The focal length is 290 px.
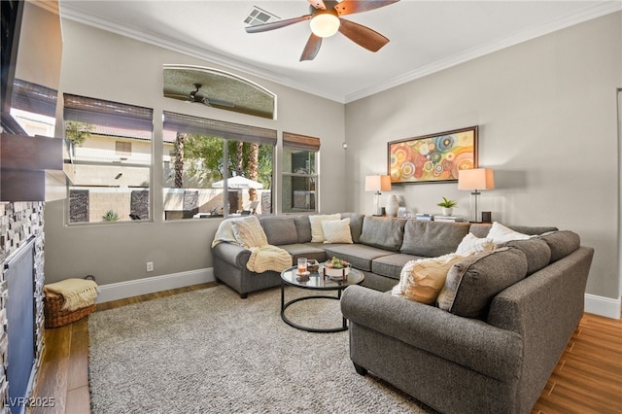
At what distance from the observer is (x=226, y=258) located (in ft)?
11.6

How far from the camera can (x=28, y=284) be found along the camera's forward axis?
1805 millimetres

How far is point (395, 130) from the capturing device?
477 cm

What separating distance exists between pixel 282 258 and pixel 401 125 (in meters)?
2.86

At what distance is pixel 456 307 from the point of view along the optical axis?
57.4 inches

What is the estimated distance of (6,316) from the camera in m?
1.23

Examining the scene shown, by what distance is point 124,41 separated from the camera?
3.33 m

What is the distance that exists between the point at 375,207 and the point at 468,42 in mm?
2599

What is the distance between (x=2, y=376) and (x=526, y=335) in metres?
2.17

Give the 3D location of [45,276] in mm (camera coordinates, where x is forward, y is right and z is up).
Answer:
(2936, -2647, -692)

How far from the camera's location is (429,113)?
4.33m

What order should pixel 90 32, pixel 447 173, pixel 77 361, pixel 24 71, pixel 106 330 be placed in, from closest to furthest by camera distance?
pixel 24 71 < pixel 77 361 < pixel 106 330 < pixel 90 32 < pixel 447 173

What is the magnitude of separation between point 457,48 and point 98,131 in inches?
173

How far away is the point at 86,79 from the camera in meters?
3.10

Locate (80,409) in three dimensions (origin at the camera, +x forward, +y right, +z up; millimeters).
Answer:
(1651, -1293, -1135)

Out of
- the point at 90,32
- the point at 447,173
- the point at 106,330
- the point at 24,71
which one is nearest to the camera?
the point at 24,71

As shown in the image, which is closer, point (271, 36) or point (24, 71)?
point (24, 71)

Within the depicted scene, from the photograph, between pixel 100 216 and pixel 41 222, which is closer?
pixel 41 222

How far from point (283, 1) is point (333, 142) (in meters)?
2.84

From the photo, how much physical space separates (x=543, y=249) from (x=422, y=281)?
972 mm

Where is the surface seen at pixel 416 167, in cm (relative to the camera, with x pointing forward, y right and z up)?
(443, 159, 59)

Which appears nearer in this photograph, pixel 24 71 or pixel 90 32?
pixel 24 71

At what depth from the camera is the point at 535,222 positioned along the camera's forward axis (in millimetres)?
3361
